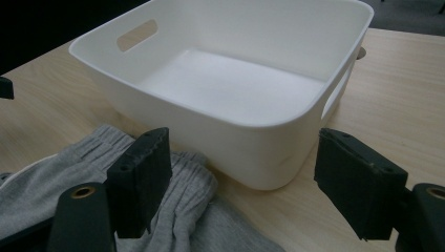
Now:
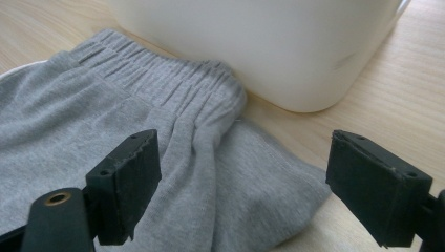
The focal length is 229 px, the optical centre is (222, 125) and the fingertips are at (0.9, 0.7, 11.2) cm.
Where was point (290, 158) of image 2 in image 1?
[253, 234]
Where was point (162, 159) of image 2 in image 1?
[149, 244]
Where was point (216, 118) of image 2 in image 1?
[191, 207]
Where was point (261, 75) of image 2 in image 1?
[228, 164]
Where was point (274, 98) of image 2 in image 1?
[241, 179]
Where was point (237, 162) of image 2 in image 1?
[210, 243]
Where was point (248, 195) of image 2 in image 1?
out of view
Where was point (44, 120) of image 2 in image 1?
[50, 210]
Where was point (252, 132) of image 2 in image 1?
[223, 213]
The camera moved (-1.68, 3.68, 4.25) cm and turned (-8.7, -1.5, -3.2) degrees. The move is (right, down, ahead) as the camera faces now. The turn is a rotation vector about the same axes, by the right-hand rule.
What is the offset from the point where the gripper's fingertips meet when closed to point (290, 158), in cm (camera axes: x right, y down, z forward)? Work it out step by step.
Same point in image 1: (253, 234)
Lens distortion: small
Without the rotation = (253, 234) rotated by (8.7, 1.5, 3.2) degrees = (252, 196)
Disparity in x = 252 − 290 = -38 px
Pixels from centre = 252 − 222 = 30 px
Depth = (focal length × move right − pixels from centre × move ahead) / disparity = (229 × (-1.68) − 30 × 4.25) / (-38) = (-384.72 − 127.5) / (-38) = -512.22 / (-38) = 13.5 cm
Right of the camera = (x − centre x) × depth / focal length = (290 − 222) × 13.5 / 229 = 4.0 cm
Down from the camera = (y − centre y) × depth / focal length = (158 − 125) × 13.5 / 229 = 1.9 cm
Offset = (right, down, depth) − fingertips = (4.0, 1.9, 13.5) − (0.9, 0.7, 11.2) = (3.1, 1.2, 2.3) cm
Between the fingers? no
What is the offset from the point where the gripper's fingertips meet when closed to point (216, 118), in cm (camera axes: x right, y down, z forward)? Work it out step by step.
Same point in image 1: (191, 207)
Lens distortion: small
Without the rotation = (191, 207) rotated by (8.7, 1.5, 3.2) degrees = (195, 168)
Disparity in y = 168 − 118 = 50 px
Pixels from centre = 168 − 125 = 43 px
Depth = (focal length × move down − pixels from centre × move ahead) / disparity = (229 × 3.68 − 43 × 4.25) / 50 = (842.72 − 182.75) / 50 = 659.97 / 50 = 13.2 cm
Right of the camera = (x − centre x) × depth / focal length = (216 − 222) × 13.2 / 229 = -0.3 cm
Down from the camera = (y − centre y) × depth / focal length = (118 − 125) × 13.2 / 229 = -0.4 cm
Offset = (right, down, depth) − fingertips = (-0.3, -0.4, 13.2) − (0.9, 0.7, 11.2) = (-1.2, -1.1, 2.0) cm
Between the fingers? no
